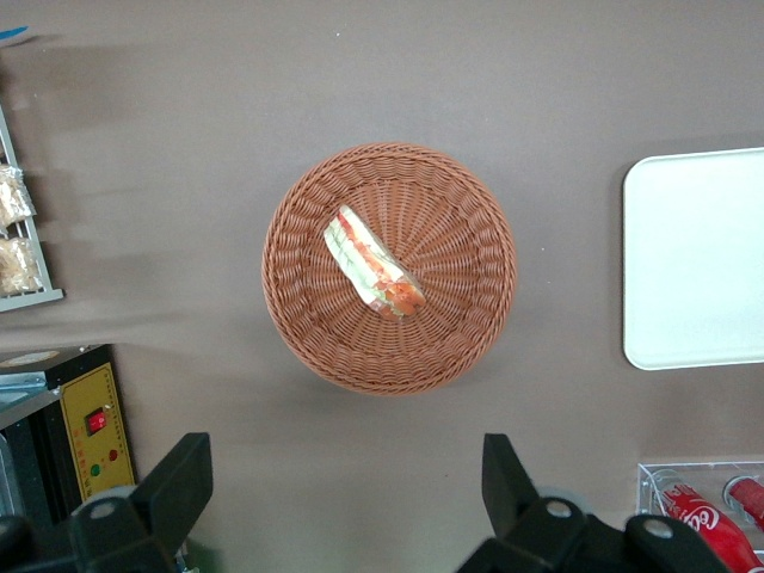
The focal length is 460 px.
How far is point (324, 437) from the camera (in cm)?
63.0
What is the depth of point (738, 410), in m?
0.60
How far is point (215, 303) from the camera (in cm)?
60.5
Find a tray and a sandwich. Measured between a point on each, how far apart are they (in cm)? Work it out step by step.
Tray: pixel (698, 256), depth ≈ 57.2 cm
Sandwich: pixel (373, 266), depth ≈ 47.5 cm
Offset in the image plane ≈ 40.3 cm
Depth offset = 57.2 − 47.5 = 9.7 cm
Total distance = √(offset in the image plane² + depth offset²) = √(40.3² + 9.7²) = 41.5 cm
